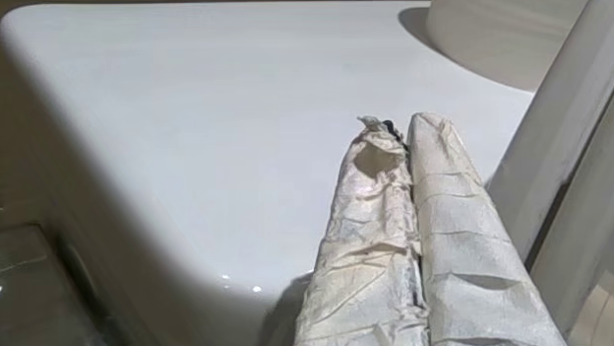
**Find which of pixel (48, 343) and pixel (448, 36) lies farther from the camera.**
pixel (448, 36)

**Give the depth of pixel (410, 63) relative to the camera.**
28.3 cm

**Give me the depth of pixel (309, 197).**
17.8 cm

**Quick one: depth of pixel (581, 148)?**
13.2 cm

